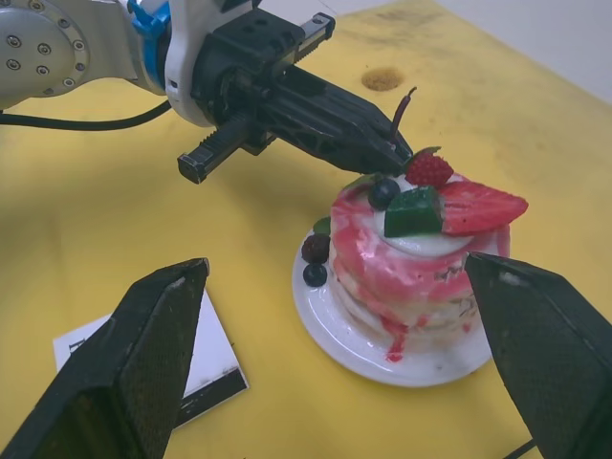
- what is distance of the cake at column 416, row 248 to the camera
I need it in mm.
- 152 mm
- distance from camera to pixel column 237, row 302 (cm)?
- 22.3 cm
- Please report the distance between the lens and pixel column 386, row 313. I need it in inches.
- 6.7 in
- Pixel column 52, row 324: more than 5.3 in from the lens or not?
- yes
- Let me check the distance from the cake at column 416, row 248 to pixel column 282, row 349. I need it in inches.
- 3.8 in
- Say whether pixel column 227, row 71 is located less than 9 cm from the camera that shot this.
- no
